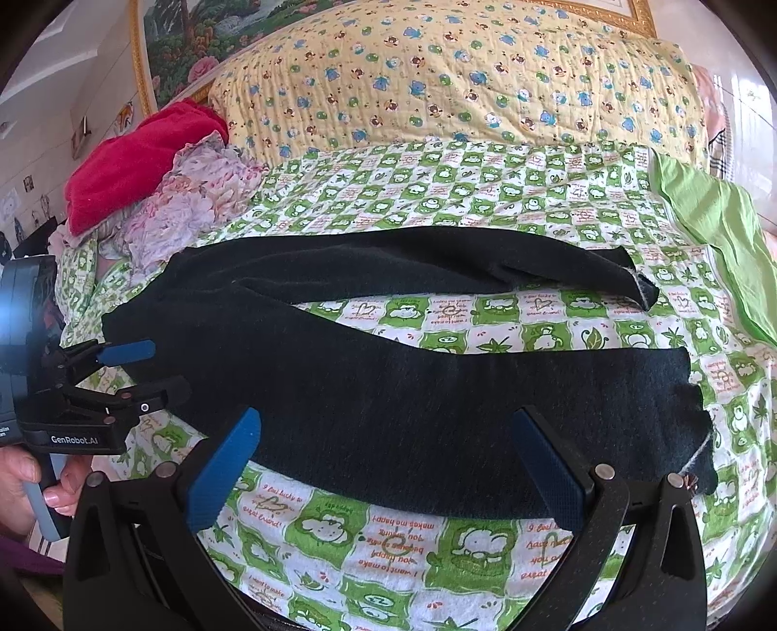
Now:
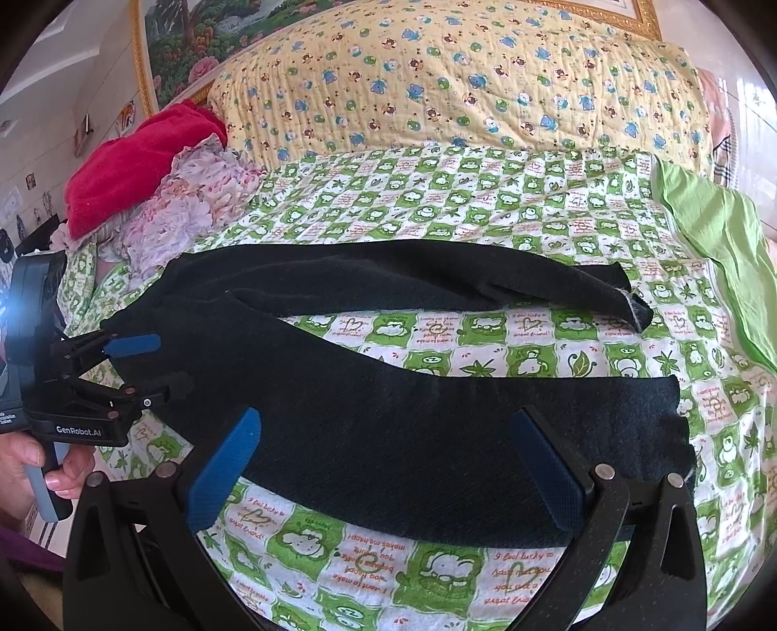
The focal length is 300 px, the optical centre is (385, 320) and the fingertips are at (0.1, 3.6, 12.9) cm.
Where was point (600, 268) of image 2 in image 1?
[605, 252]
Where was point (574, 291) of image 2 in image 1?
[582, 271]
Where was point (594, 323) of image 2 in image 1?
[602, 303]
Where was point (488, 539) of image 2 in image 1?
[521, 510]
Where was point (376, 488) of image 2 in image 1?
[400, 466]
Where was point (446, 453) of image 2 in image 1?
[469, 426]
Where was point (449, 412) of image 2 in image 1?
[468, 388]
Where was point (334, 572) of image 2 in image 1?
[359, 557]
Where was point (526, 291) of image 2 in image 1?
[536, 272]
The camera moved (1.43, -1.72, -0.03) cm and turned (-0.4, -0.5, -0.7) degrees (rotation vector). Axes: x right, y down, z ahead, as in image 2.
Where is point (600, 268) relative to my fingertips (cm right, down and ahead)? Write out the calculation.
Match in image 1: (605, 252)
Lens distortion: too large to triangulate
Depth ≈ 24.2 cm
Right of the camera ≈ 21.8 cm
Down from the camera ≈ -5.2 cm
Offset = (right, down, depth) - fingertips = (21.8, -5.2, 24.2) - (0.1, 3.6, 12.9) = (21.7, -8.8, 11.3) cm
Would the fingertips close on that exact spot? no
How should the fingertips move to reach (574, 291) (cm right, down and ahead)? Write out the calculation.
Match in image 1: (582, 271)
Lens distortion: too large to triangulate
Depth ≈ 21.2 cm
Right of the camera ≈ 15.6 cm
Down from the camera ≈ -2.4 cm
Offset = (right, down, depth) - fingertips = (15.6, -2.4, 21.2) - (0.1, 3.6, 12.9) = (15.5, -6.0, 8.3) cm
Would the fingertips close on that exact spot? no
